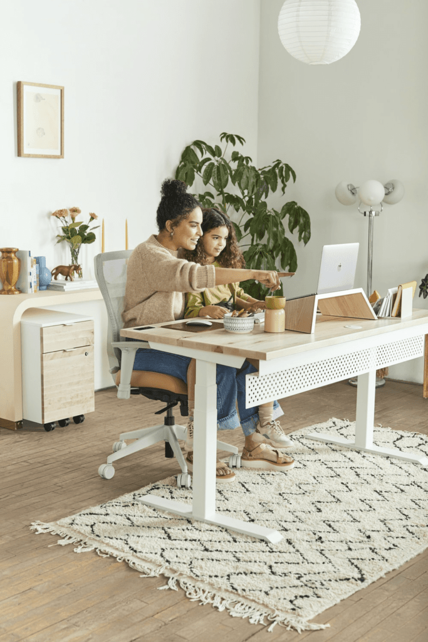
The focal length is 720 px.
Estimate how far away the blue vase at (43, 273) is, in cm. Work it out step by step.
Endpoints: (41, 256), (46, 289)
Physical size ≈ 19.2 cm
Size in the image = √((46 - 41)² + (289 - 256)²) = 33 px
Distance = focal length × physical size / size in the image = 720 × 19.2 / 33 = 418.9 cm
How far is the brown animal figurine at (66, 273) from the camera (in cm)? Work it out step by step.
Endpoints: (51, 272), (81, 269)
Physical size ≈ 18.1 cm
Size in the image = √((81 - 51)² + (272 - 269)²) = 30 px
Distance = focal length × physical size / size in the image = 720 × 18.1 / 30 = 434.4 cm
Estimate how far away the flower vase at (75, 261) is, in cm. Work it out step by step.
Endpoints: (77, 244), (78, 277)
Physical size ≈ 19.9 cm
Size in the image = √((78 - 77)² + (277 - 244)²) = 33 px
Distance = focal length × physical size / size in the image = 720 × 19.9 / 33 = 434.2 cm
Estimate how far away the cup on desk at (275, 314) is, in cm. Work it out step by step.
Endpoints: (275, 296), (274, 332)
Physical size ≈ 13.4 cm
Size in the image = √((275 - 274)² + (332 - 296)²) = 36 px
Distance = focal length × physical size / size in the image = 720 × 13.4 / 36 = 268.0 cm
